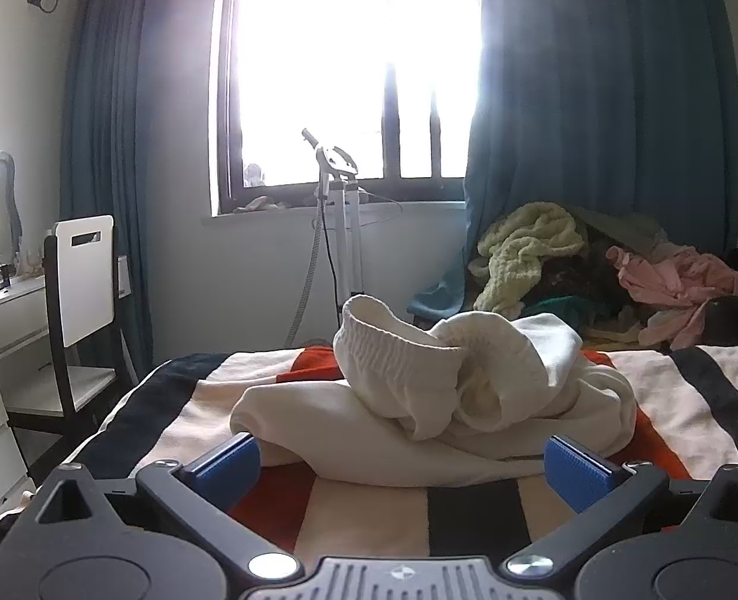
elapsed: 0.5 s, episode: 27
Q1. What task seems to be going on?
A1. Picking up or folding clothing

Q2. Estimate the camera's range to the white chair at 81,299.
A2. 1184mm

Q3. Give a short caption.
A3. Gripper over a bed in a bedroom

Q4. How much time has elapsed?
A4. The elapsed time is 0.5 s.

Q5. What's the camera depth reading for the striped bed at 712,388?
A5. 529mm

Q6. I'm checking: the crumpled cream sweatshirt at 435,400 further than 230mm from the camera?
A6. yes

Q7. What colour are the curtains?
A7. The curtains are blue.

